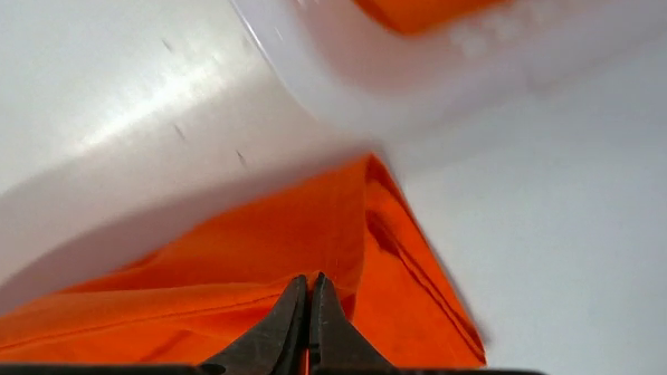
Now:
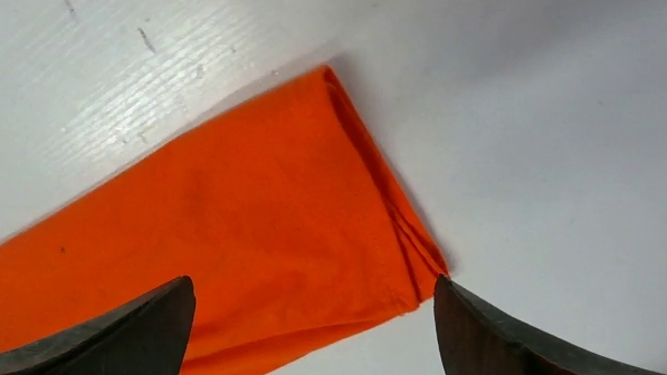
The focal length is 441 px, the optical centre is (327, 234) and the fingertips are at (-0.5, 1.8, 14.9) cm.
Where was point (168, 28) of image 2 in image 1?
[258, 152]
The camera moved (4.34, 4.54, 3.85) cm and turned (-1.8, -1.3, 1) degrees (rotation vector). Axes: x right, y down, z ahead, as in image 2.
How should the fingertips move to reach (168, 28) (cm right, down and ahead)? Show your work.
Match in image 1: (258, 152)
Lens distortion: small
Without the rotation = (258, 152) rotated by (1.8, 1.3, -1) degrees = (266, 139)
Disparity in y = 139 - 28 = 111 px
Pixels from centre = 139 - 234 = -95 px
Depth = (focal length · move down - pixels from centre · move ahead) / disparity = (441 · 4.54 - (-95) · 3.85) / 111 = (2002.14 - (-365.75)) / 111 = 2367.89 / 111 = 21.3 cm
Right of the camera = (x - centre x) · depth / focal length = (168 - 327) · 21.3 / 441 = -7.7 cm
Down from the camera = (y - centre y) · depth / focal length = (28 - 234) · 21.3 / 441 = -9.9 cm
Offset = (right, down, depth) - fingertips = (-7.7, -9.9, 21.3) - (-0.5, 1.8, 14.9) = (-7.2, -11.7, 6.4) cm
Between the fingers? no
